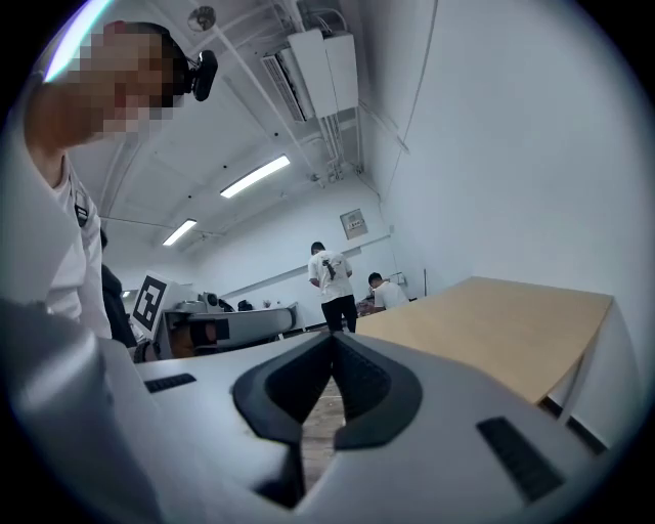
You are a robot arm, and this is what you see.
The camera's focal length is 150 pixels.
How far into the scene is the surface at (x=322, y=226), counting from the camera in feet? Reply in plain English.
11.3 ft.
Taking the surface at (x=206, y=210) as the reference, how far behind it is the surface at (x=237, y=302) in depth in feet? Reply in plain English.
The gap is 2.9 ft.
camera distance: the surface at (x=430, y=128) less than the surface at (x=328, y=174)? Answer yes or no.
Yes
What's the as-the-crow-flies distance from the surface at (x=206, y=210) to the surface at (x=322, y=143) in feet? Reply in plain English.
Just about 10.2 ft.
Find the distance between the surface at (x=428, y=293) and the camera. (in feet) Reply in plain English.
Looks like 7.1 ft.
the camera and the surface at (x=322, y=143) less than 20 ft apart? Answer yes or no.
Yes
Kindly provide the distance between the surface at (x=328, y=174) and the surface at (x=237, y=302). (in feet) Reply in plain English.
Just about 13.6 ft.
